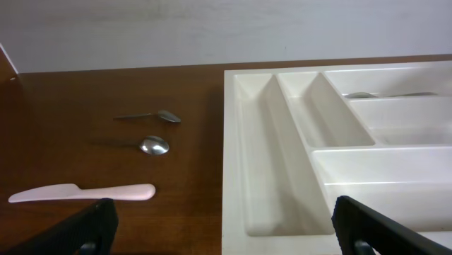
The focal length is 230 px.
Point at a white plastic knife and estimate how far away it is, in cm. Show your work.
Pixel: (60, 191)
Endpoints: (16, 193), (154, 191)
Span in pixels = √((154 - 16)² + (193 - 191)²) = 138 px
Actual span ≈ 17.5 cm
Depth = focal length × actual span / span in pixels = 230 × 17.5 / 138 = 29.2 cm
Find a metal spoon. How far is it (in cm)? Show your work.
Pixel: (154, 146)
Endpoints: (140, 145), (168, 145)
Span in pixels = 168 - 140 = 28 px
Actual span ≈ 4.0 cm
Depth = focal length × actual span / span in pixels = 230 × 4.0 / 28 = 32.9 cm
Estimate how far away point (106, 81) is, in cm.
53.3
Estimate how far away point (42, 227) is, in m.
0.246
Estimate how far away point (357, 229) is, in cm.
7.9
